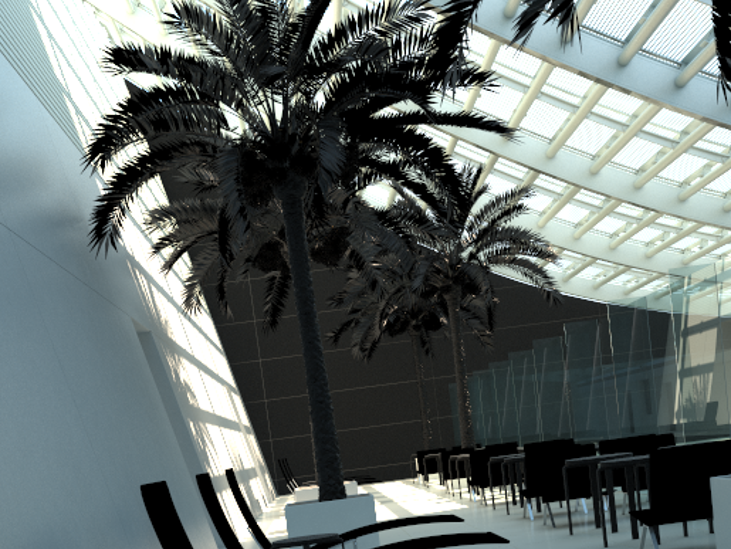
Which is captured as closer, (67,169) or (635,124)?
(67,169)

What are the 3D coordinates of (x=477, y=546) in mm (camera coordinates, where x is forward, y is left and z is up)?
(12709, -1182, -2776)

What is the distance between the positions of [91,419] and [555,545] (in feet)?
15.3

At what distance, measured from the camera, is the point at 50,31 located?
67.3 feet

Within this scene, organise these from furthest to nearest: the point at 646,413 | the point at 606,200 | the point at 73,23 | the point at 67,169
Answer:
the point at 606,200 > the point at 73,23 > the point at 646,413 > the point at 67,169

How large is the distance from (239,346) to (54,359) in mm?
29284

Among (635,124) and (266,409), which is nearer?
(635,124)

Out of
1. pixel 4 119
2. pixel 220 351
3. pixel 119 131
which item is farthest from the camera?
pixel 220 351

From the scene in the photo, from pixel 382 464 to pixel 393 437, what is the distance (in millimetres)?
906

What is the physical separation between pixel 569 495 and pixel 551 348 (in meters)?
8.84

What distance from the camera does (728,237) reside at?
2938 cm

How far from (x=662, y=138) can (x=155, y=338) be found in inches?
422

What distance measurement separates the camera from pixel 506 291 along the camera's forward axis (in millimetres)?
39354

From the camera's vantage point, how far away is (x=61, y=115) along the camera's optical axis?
17330 mm

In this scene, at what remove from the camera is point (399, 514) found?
20281 mm

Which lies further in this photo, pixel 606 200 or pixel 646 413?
pixel 606 200

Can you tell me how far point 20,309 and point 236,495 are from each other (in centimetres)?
279

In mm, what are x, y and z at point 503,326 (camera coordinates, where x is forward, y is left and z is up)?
(39206, -4247, -1616)

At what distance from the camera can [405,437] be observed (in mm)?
38632

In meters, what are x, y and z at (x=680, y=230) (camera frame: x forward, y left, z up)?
(30.02, -7.27, 0.93)

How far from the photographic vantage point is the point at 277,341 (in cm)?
3888

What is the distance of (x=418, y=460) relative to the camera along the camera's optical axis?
32.3m

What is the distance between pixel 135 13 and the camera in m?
33.2
